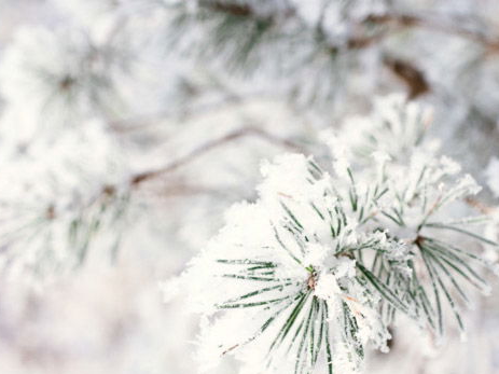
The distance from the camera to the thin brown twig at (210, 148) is fourteen inches.
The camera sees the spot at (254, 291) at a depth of eight inches.
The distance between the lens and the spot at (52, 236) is twelve inches.
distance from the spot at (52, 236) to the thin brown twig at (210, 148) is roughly three inches
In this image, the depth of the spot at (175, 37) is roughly fifteen inches.
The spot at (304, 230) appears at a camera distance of nine inches.
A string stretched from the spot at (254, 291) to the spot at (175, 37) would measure eight inches.
